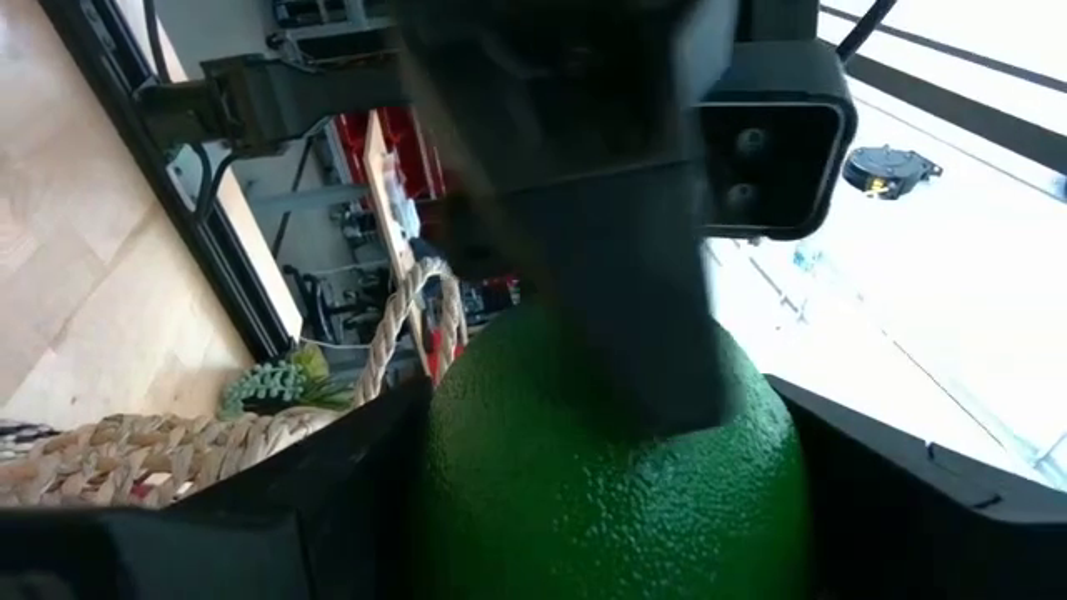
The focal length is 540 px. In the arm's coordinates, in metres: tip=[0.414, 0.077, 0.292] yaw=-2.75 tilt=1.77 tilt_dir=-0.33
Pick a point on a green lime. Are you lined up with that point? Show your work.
Green lime: at (599, 459)
Spot straight below the gripper: left of the image
Gap right in the image ≈ 0.018 m
Gap up in the image ≈ -0.031 m
Image right, in the arm's axes = (cos(yaw), sin(yaw)) = (cos(-2.75), sin(-2.75)) = (-0.924, -0.382)
Image up, in the arm's axes = (-sin(yaw), cos(yaw)) = (0.382, -0.924)
Move = gap right × image right + gap up × image up = 0.018 × (-0.924, -0.382) + (-0.031) × (0.382, -0.924) = (-0.028, 0.022) m
New position = tip + move = (0.414, 0.077) + (-0.028, 0.022) = (0.386, 0.099) m
Distance to move = √((-0.028)² + 0.022²) = 0.036 m
Lined up (within 0.02 m)? 0.036 ≥ 0.02, so no
